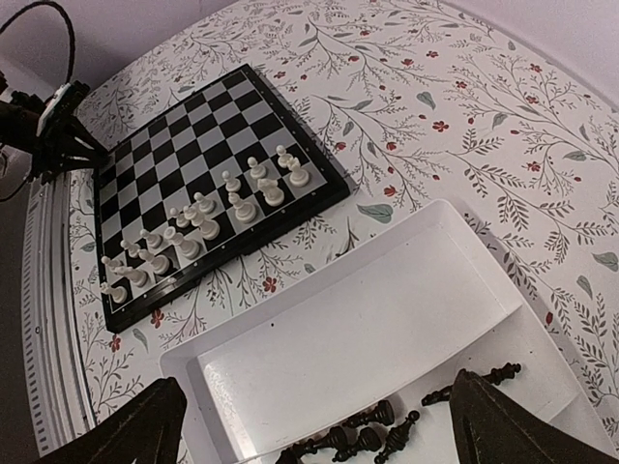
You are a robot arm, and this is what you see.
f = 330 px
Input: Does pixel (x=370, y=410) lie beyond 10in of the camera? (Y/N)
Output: N
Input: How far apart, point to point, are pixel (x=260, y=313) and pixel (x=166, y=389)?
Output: That's roughly 166mm.
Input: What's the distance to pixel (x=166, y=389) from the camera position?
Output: Looks like 90mm.
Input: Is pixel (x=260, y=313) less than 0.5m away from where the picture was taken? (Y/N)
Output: Y
